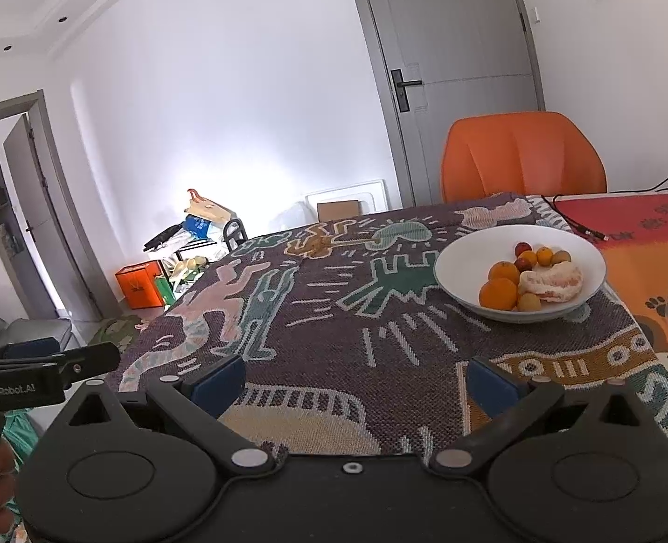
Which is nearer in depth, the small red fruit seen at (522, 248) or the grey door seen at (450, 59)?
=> The small red fruit
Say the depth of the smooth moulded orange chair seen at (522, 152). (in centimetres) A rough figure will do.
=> 82 cm
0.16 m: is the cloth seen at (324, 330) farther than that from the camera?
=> Yes
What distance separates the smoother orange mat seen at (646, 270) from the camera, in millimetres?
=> 321 mm
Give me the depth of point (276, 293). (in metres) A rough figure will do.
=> 0.51 m
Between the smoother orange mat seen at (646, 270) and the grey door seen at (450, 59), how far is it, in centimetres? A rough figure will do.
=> 159 cm
